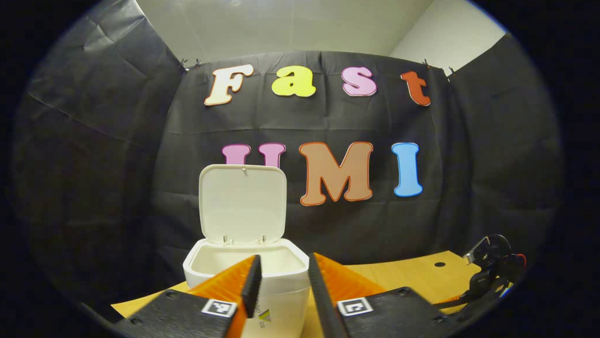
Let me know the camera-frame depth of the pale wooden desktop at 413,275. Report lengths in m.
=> 0.48m
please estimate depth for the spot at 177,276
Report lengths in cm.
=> 66cm
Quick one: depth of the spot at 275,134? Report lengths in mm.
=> 792mm
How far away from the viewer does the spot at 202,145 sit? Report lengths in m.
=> 0.80m
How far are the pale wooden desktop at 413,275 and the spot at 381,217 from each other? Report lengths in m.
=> 0.34m
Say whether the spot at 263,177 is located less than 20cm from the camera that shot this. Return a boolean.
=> false
